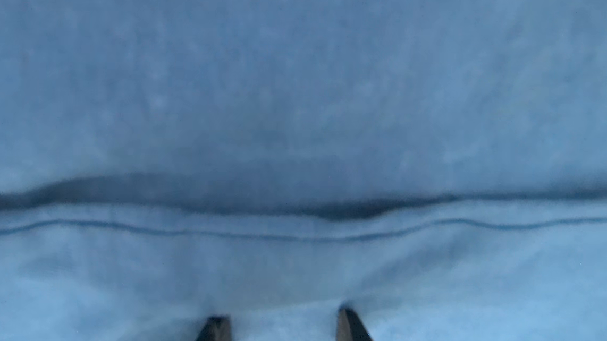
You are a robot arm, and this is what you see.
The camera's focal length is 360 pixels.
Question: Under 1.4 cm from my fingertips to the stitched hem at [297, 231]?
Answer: No

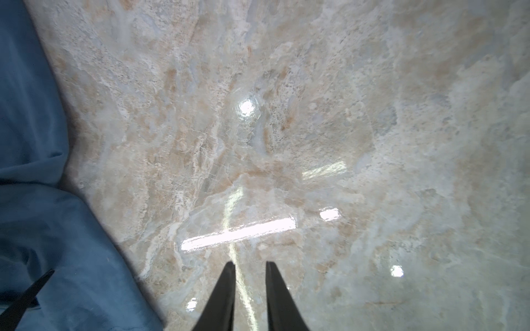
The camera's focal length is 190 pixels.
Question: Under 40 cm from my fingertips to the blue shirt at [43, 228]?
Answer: Yes

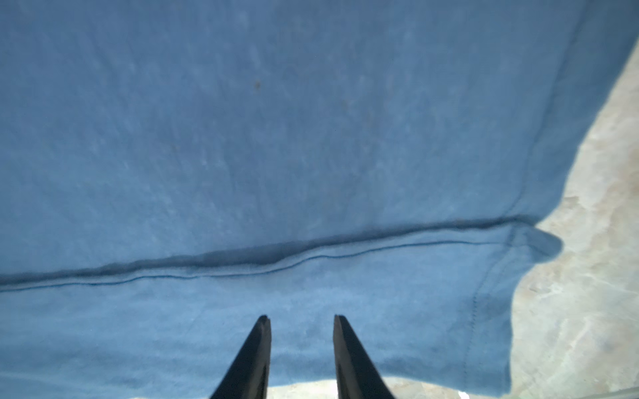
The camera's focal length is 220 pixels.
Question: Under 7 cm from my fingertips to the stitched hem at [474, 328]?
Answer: No

